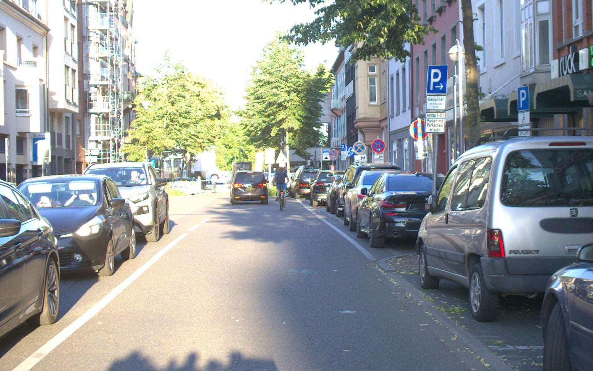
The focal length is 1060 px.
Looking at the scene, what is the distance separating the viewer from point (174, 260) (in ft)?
57.4

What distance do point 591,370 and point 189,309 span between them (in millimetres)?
5986

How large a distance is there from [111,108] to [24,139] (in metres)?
23.5

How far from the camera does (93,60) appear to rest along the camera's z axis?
3073 inches

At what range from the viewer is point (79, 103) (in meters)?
67.1

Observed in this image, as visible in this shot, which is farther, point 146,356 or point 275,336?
point 275,336

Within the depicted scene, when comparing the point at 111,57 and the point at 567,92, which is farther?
the point at 111,57

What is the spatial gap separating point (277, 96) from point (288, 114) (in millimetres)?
2615

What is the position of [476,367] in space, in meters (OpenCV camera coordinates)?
(1.42, 1.44, 8.27)

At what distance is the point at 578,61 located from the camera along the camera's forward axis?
2209 centimetres

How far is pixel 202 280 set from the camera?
1441 centimetres

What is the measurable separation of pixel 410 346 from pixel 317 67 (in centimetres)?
6439

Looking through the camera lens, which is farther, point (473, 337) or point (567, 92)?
point (567, 92)

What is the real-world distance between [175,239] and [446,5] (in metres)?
21.4

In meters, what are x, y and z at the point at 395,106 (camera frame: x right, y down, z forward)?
(5.56, -4.13, 58.48)

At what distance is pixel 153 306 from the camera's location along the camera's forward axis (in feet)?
38.6

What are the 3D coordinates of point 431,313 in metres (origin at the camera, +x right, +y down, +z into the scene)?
(1.48, 1.40, 11.39)

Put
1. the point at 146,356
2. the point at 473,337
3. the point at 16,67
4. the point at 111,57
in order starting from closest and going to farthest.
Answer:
the point at 146,356
the point at 473,337
the point at 16,67
the point at 111,57

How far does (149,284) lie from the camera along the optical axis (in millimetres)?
13908

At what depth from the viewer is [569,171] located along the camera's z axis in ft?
32.3

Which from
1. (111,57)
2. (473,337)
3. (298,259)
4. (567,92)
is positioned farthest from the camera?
(111,57)

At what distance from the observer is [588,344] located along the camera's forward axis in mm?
6514

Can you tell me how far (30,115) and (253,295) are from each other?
47126 mm
